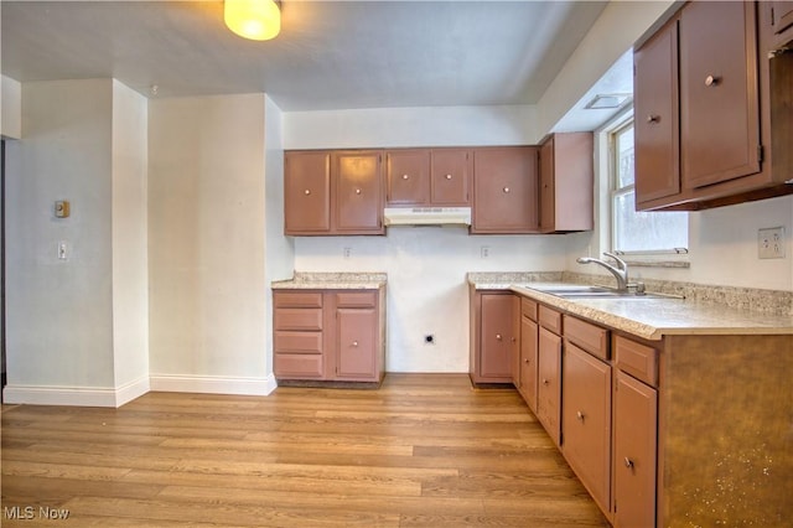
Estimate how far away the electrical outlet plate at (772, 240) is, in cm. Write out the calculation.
Opposite edges: (771, 227), (771, 259)
True size: about 12.2 cm
Apparent size = 259 - 227 = 32 px
Focal length: about 360 px
Distance from the camera = focal length * true size / apparent size = 360 * 12.2 / 32 = 137.2 cm
